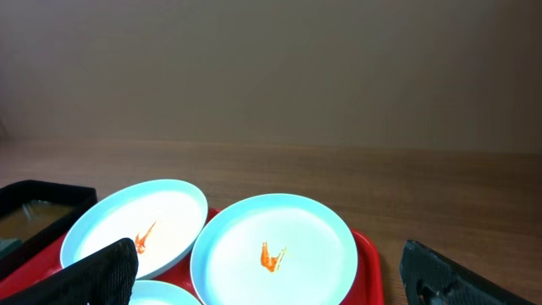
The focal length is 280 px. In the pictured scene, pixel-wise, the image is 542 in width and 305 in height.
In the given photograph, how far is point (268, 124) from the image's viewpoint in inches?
25.21

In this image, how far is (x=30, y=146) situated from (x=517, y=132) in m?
1.15

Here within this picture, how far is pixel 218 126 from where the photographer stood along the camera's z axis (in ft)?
2.21

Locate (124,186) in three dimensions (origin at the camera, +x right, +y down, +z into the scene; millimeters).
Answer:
(-271, 66, 512)

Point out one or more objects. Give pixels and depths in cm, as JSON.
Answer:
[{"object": "back plates", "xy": [140, 222], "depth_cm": 39.0}]

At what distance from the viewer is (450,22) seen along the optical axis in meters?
0.48

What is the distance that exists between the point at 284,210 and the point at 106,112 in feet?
2.00

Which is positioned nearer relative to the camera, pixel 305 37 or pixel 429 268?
pixel 429 268

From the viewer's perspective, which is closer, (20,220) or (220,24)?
(20,220)

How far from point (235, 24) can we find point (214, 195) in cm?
34.8

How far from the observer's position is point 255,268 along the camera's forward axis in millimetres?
308

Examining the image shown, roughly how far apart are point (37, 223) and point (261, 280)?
1.223 ft

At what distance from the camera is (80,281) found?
67 mm

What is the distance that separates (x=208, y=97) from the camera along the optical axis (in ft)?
2.12

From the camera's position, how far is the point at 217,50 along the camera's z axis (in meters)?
0.59

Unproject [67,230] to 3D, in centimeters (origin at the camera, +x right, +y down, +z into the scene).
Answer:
(-27.3, 10.8, 37.0)

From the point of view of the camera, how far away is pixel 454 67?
1.655 feet

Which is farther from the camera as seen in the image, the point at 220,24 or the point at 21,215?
the point at 220,24
